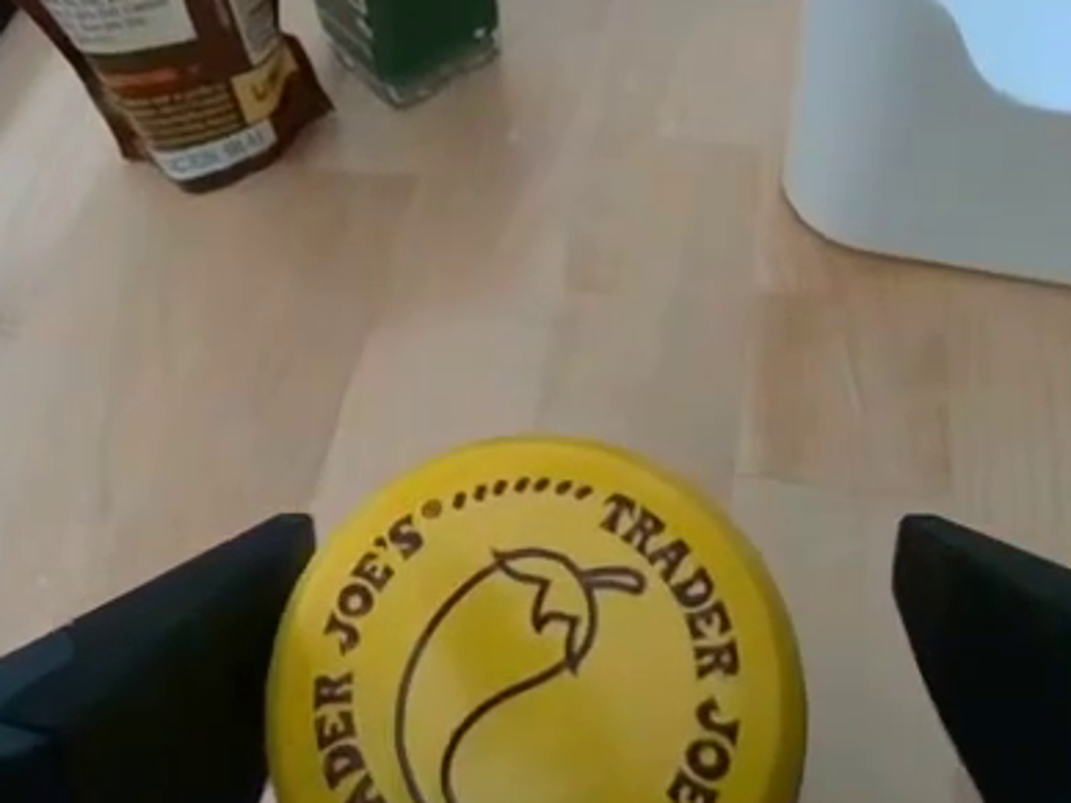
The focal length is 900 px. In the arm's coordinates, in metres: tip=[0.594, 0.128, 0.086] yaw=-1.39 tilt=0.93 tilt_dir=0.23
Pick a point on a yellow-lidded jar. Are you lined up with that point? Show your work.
Yellow-lidded jar: pixel (536, 666)
Where the gripper would land if lowered straight down: (606, 568)
Gap right in the picture ≈ -0.007 m
Gap up in the picture ≈ -0.021 m
Picture right, in the arm's axes = (cos(yaw), sin(yaw)) = (cos(-1.39), sin(-1.39)) = (0.180, -0.984)
Picture up, in the arm's axes = (-sin(yaw), cos(yaw)) = (0.984, 0.180)
Move = gap right × picture right + gap up × picture up = -0.007 × (0.180, -0.984) + (-0.021) × (0.984, 0.180) = (-0.022, 0.003) m
Target = tip + move = (0.594, 0.128) + (-0.022, 0.003) = (0.572, 0.131) m
Length of the move = √((-0.022)² + 0.003²) = 0.022 m
Lined up (within 0.02 m)? 0.022 ≥ 0.02, so no
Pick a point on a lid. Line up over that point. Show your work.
Lid: pixel (459, 542)
Where the gripper would land if lowered straight down: (606, 568)
Gap right in the picture ≈ -0.014 m
Gap up in the picture ≈ -0.010 m, after correcting for the viewing angle (in raw pixels, the point is above the landing spot)
Picture right, in the arm's axes = (cos(yaw), sin(yaw)) = (cos(-1.39), sin(-1.39)) = (0.180, -0.984)
Picture up, in the arm's axes = (-sin(yaw), cos(yaw)) = (0.984, 0.180)
Move = gap right × picture right + gap up × picture up = -0.014 × (0.180, -0.984) + (-0.010) × (0.984, 0.180) = (-0.012, 0.012) m
Target = tip + move = (0.594, 0.128) + (-0.012, 0.012) = (0.582, 0.140) m
Length of the move = √((-0.012)² + 0.012²) = 0.017 m
Lined up before the move (within 0.02 m)? 0.017 < 0.02, so yes
